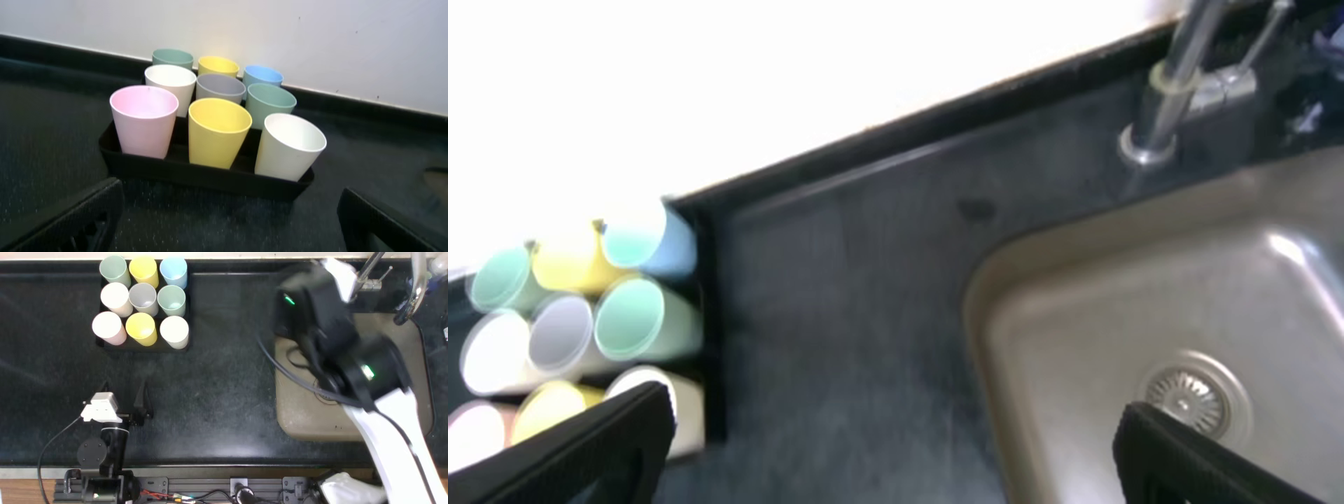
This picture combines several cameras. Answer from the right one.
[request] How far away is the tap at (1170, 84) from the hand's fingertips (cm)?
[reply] Around 38.7 centimetres
